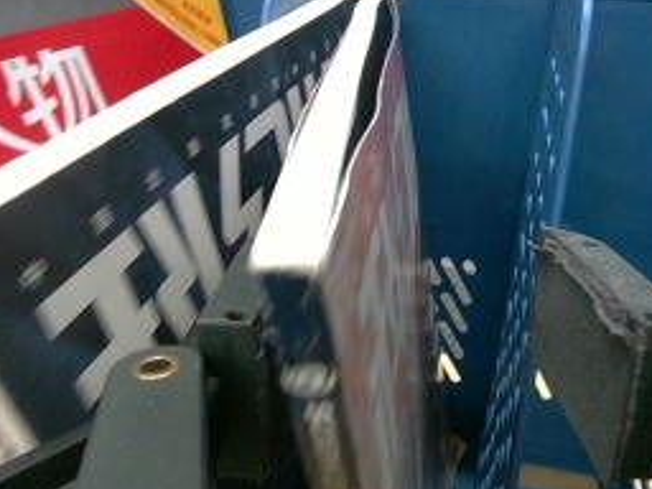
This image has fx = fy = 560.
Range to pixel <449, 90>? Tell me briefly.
The distance between the lens and pixel <449, 90> is 22.5 cm.
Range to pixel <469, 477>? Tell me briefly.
The distance between the lens and pixel <469, 477> is 31.6 cm.
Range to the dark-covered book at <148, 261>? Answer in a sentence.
The distance between the lens and the dark-covered book at <148, 261> is 9.2 cm.
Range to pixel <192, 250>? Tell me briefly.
The distance between the lens and pixel <192, 250> is 9.2 cm.
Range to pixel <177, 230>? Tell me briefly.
The distance between the lens and pixel <177, 230> is 9.5 cm.
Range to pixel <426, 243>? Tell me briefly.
The distance between the lens and pixel <426, 243> is 26.7 cm.
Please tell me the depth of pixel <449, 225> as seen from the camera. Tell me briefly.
By my estimate, pixel <449, 225> is 25.9 cm from the camera.
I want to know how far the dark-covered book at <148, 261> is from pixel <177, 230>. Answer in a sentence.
A string stretched from the dark-covered book at <148, 261> to pixel <177, 230> would measure 0.7 cm.
